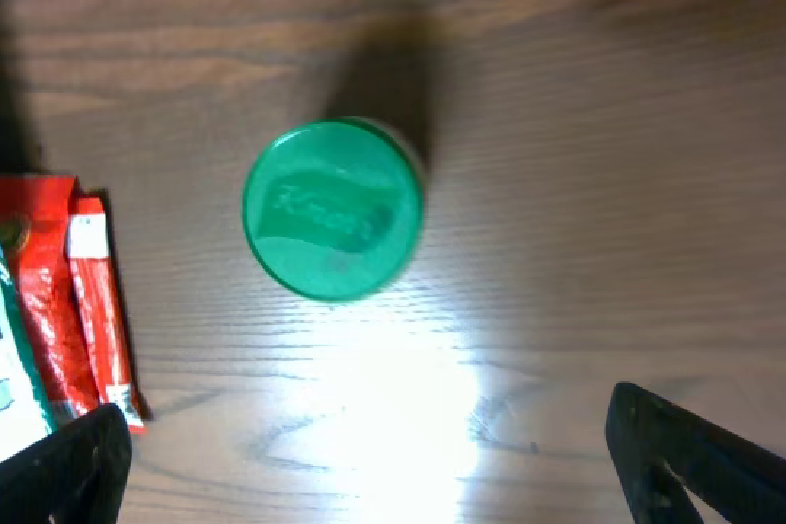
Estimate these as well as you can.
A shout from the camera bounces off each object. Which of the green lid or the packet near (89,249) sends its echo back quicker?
The green lid.
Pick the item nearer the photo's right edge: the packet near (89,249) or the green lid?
The green lid.
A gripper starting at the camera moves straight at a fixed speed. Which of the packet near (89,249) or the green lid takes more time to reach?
The packet.
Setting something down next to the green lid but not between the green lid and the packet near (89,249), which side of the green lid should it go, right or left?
Right.
